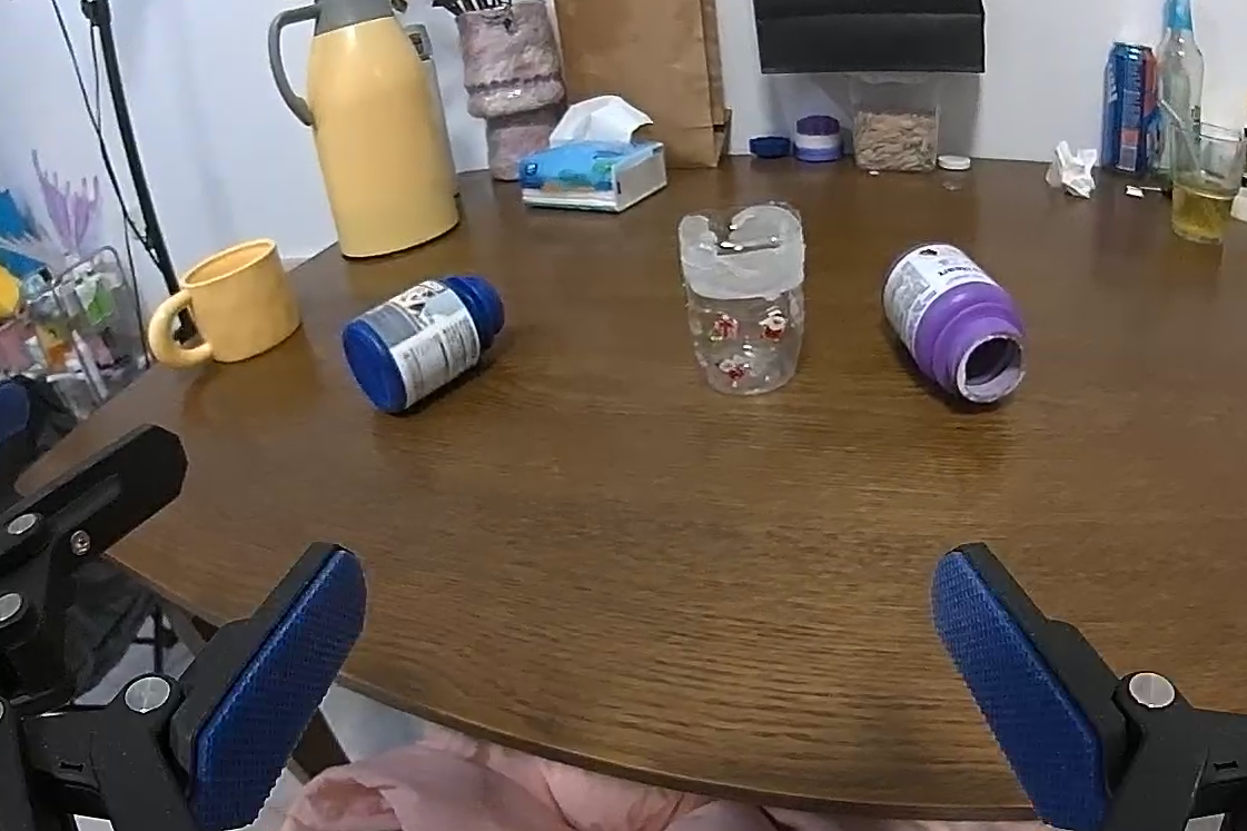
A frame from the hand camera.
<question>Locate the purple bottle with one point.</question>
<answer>(956,328)</answer>
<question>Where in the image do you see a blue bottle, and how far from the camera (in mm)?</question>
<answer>(422,343), 394 mm</answer>
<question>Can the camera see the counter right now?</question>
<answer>Yep.</answer>
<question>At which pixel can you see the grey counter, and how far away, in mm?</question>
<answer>I can't see the grey counter here.</answer>
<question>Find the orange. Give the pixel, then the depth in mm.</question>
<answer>I can't see the orange here.</answer>
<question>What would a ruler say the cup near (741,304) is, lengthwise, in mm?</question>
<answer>I'd guess 108 mm.</answer>
